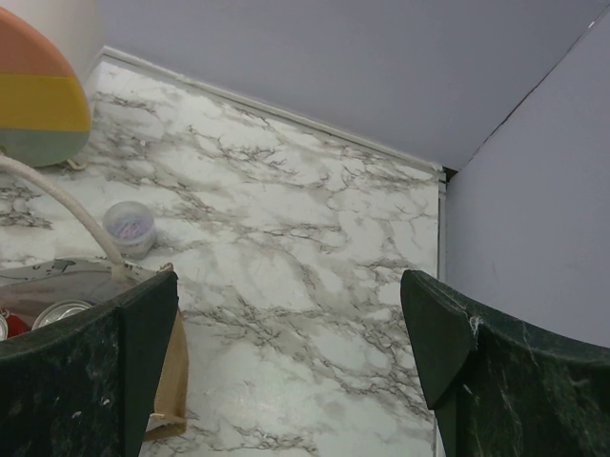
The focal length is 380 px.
[INFO] jaw tips to the red can seen at x=13, y=323 forward along the approach axis: 70 mm.
[INFO] left or right from the gripper to the red can seen at x=13, y=323: Left.
